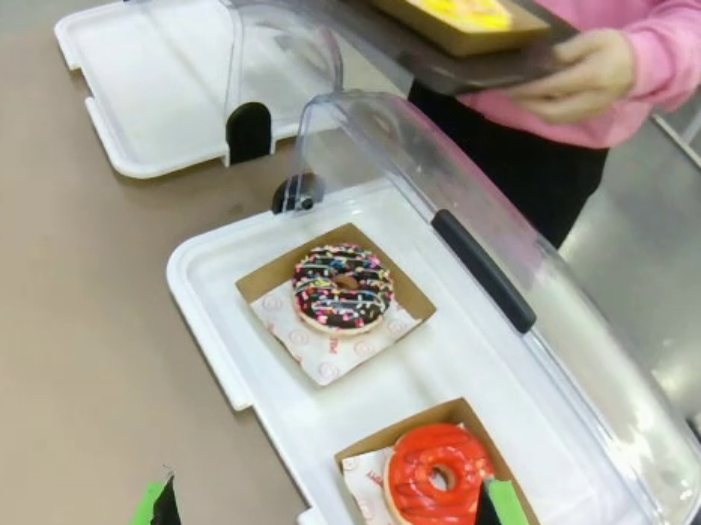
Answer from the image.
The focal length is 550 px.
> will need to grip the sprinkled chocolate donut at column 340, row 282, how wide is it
91 millimetres
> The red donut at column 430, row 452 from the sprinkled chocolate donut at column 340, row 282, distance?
174 millimetres
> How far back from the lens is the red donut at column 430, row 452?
419 millimetres
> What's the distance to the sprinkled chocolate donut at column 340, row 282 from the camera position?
494 millimetres
